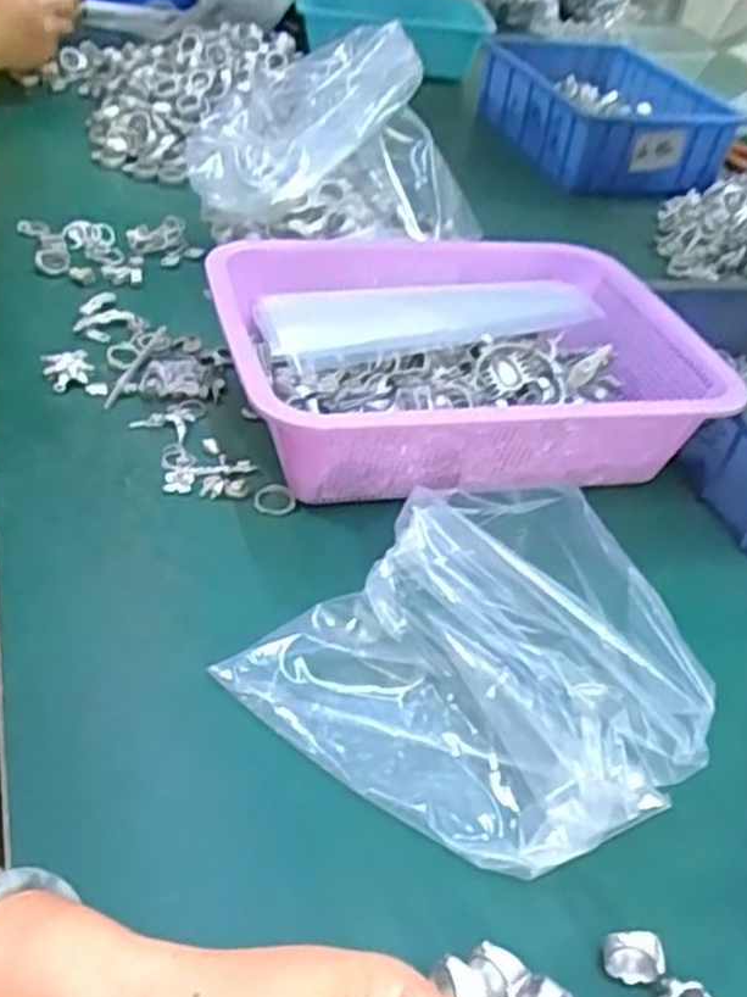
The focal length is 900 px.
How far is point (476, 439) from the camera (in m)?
0.560
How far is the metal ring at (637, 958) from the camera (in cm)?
34.2
